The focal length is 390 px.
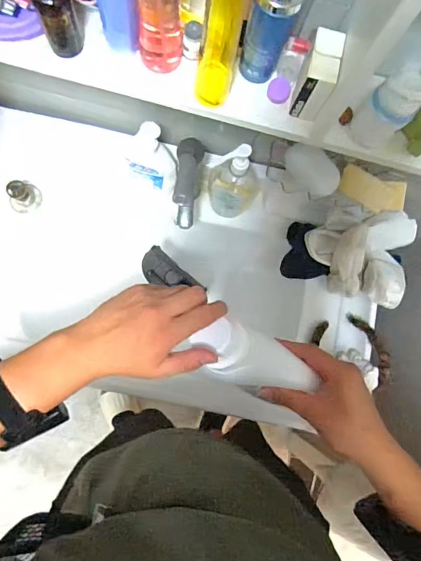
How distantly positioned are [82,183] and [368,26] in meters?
0.592

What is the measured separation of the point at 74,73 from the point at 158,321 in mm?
381

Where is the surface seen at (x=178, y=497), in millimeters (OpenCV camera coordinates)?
(-30, 202, 361)

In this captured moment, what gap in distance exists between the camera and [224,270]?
85.8 cm

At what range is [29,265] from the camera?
2.560 feet

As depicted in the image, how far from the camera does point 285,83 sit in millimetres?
436

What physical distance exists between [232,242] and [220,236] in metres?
0.031

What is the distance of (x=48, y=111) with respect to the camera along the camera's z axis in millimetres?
742

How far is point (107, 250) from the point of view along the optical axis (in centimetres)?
84.4

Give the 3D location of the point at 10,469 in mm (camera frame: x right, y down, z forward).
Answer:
(-718, 677, 1393)

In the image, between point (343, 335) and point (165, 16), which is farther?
point (343, 335)

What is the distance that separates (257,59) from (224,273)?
19.67 inches

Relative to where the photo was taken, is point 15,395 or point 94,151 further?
point 94,151

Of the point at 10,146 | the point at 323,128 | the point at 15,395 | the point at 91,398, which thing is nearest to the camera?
the point at 15,395

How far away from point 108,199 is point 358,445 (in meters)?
0.656

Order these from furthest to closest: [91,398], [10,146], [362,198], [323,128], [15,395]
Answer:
[91,398] > [10,146] > [362,198] > [323,128] > [15,395]

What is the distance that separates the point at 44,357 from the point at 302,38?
1.458 ft

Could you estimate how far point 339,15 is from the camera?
1.351 feet

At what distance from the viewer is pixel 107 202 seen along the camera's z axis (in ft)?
2.708

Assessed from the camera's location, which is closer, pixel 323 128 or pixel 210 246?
pixel 323 128

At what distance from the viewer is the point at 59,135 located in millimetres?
781

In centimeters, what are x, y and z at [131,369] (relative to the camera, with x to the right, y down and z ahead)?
(-7.7, 8.6, 37.7)

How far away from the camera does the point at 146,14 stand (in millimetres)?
372
